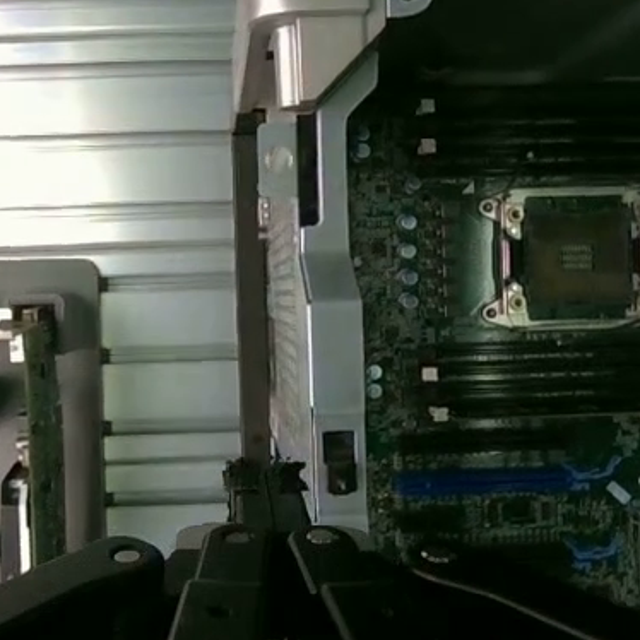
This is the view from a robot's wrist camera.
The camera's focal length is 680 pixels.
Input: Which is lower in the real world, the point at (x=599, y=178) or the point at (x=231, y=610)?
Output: the point at (x=599, y=178)
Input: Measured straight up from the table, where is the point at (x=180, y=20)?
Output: 0.0in
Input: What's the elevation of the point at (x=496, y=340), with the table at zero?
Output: 0.6in
